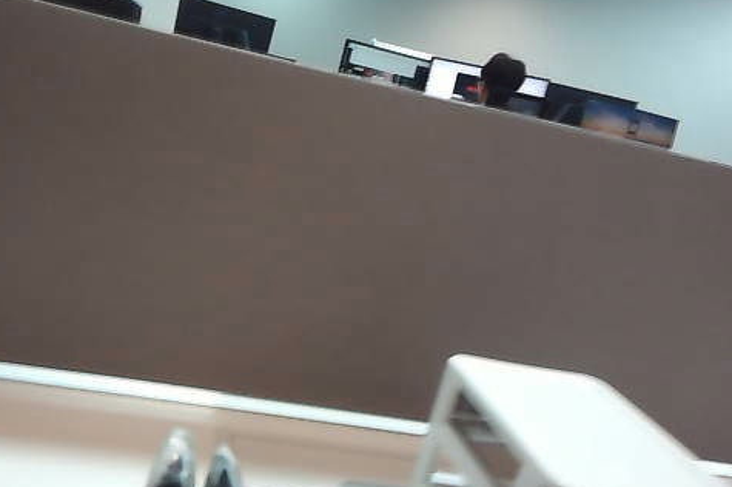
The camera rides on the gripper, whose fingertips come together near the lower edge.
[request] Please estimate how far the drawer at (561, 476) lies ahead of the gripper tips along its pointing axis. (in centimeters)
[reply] 20.8
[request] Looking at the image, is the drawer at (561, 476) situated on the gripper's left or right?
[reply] right
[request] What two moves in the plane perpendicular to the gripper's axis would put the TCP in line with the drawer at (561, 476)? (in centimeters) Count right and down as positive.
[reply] 17.3, 24.8
